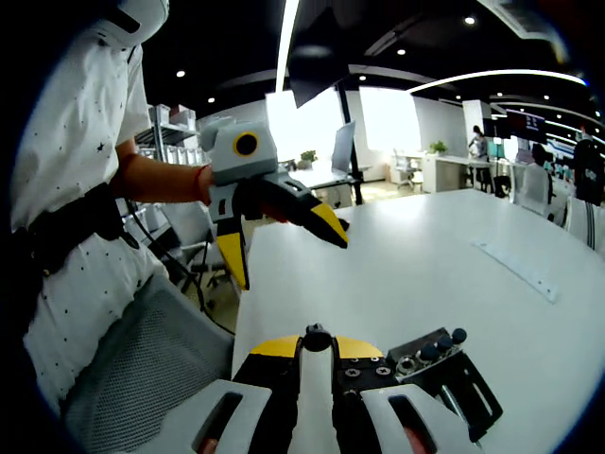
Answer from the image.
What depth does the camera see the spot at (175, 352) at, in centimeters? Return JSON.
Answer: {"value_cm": 18.6}
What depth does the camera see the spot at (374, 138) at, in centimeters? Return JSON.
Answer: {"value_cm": 414.6}
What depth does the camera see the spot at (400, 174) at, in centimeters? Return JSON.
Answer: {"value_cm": 395.6}
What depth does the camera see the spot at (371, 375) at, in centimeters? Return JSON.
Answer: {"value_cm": 6.6}
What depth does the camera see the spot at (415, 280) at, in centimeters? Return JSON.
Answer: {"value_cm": 34.6}
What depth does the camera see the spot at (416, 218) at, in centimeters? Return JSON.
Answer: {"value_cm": 60.2}
